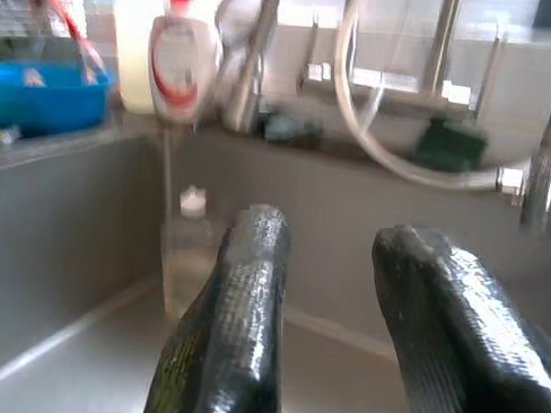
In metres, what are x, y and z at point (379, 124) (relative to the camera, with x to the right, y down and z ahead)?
(0.111, -0.088, 0.490)

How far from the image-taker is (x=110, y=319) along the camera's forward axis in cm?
56.1

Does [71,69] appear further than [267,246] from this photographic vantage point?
Yes

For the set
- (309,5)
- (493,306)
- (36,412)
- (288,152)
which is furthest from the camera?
(309,5)

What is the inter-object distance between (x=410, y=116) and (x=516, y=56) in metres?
0.108

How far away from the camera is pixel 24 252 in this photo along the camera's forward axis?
1.471 ft

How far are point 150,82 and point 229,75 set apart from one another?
0.105m

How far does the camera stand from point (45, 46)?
0.655 meters

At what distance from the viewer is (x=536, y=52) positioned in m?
0.427

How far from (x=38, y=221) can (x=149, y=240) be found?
176mm

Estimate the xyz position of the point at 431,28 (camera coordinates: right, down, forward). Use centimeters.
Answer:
(15.7, -17.9, 46.5)

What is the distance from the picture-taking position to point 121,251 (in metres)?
0.572

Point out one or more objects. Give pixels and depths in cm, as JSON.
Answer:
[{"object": "bottle", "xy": [186, 254], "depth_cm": 55.4}]

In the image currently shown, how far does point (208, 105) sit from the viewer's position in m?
0.570

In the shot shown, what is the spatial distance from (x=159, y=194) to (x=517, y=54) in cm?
44.2

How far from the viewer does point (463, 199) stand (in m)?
0.449

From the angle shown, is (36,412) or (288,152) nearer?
(36,412)

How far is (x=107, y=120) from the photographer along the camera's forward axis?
1.825ft
